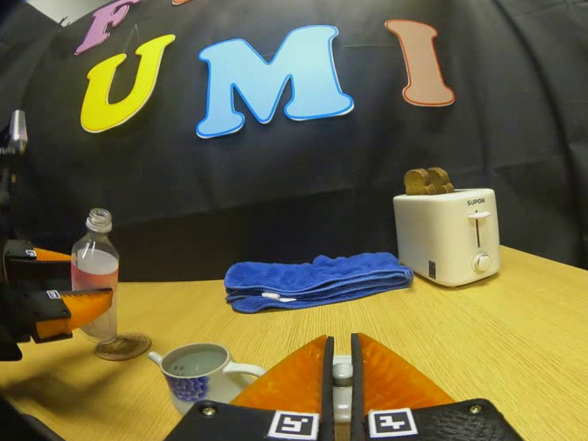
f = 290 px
Can you see whether the white toaster at 446,237 or the coaster at 123,346 is farther from the camera?
A. the coaster
B. the white toaster
Answer: B.
Tell me the distance from the viewpoint to the small white teapot lid at 344,371.
A. 100 millimeters
B. 30 millimeters
C. 55 millimeters
Answer: A.
i need the depth for the point at 299,283
A. 464 millimeters
B. 917 millimeters
Answer: A.
If I drew a straight line from the white toaster at 446,237 to the folded blue towel at 316,279, how long would it be?
A. 130 millimeters
B. 406 millimeters
C. 230 millimeters
D. 74 millimeters
Answer: C.
Give an estimate of the distance between the small white teapot lid at 344,371 and the coaster at 123,346.
A. 130 millimeters
B. 212 millimeters
C. 344 millimeters
Answer: C.
Distance between the point at 239,61 and the point at 420,389 please
A. 182 millimeters
B. 775 millimeters
C. 88 millimeters
D. 375 millimeters
Answer: B.
Depth reading at the point at 420,389?
A. 77 millimeters
B. 141 millimeters
Answer: A.
Between the folded blue towel at 316,279 and the point at 373,27, how much farther out is the latter?
A. 55 millimeters
B. 112 millimeters
Answer: B.
